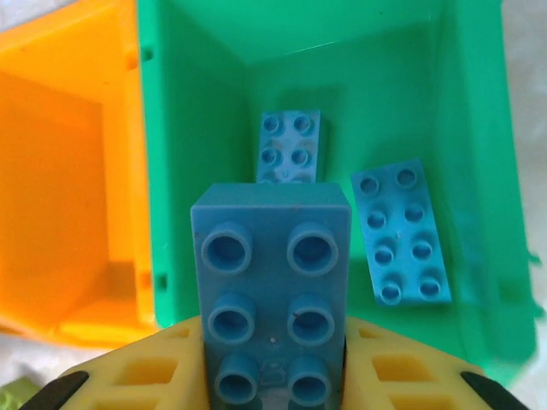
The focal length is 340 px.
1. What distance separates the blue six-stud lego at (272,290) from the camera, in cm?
6.7 centimetres or so.
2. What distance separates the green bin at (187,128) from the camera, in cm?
14.1 centimetres or so.
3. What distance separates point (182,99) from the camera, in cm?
14.0 centimetres or so.
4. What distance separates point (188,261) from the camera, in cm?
13.5 centimetres or so.
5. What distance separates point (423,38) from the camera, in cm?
16.1 centimetres or so.
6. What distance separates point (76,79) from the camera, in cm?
19.8 centimetres or so.
